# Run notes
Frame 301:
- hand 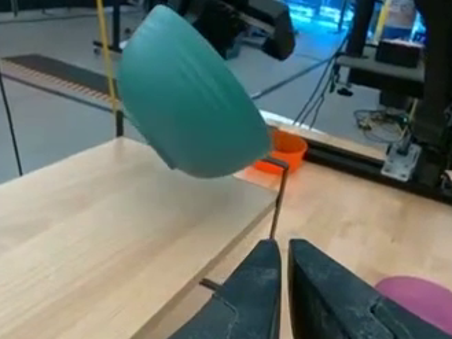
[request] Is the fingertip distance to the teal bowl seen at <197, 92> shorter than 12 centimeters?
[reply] no
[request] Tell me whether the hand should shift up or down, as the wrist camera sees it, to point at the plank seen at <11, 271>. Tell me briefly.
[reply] Direction: down.
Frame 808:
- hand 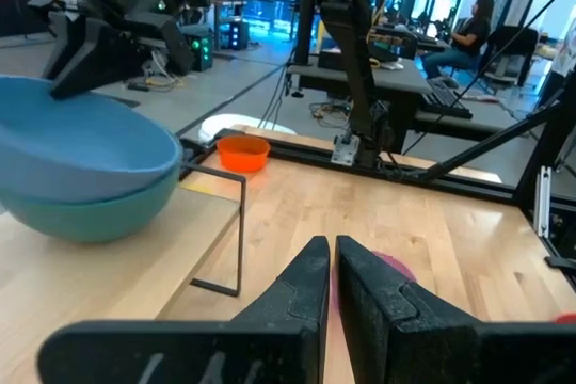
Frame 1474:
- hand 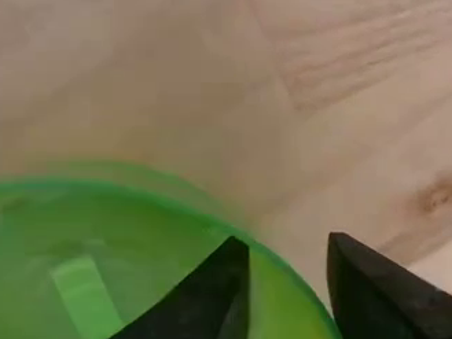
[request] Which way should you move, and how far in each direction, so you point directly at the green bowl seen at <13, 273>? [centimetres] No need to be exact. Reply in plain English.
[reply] 7 centimeters to the left and 1 centimeter down to line up with the green bowl seen at <13, 273>.
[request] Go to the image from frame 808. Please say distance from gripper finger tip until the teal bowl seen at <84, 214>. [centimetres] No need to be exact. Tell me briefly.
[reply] Around 22 centimeters, I'd say.
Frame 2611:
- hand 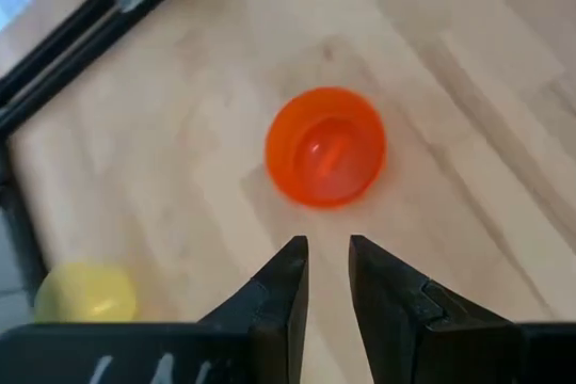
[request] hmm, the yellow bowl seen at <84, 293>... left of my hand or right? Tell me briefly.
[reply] Going by the photo, left.
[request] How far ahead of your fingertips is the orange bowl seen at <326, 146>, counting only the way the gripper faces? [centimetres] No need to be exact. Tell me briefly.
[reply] 27 centimeters or so.
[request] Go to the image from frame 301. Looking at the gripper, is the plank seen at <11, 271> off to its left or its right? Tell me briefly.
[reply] Going by the photo, left.
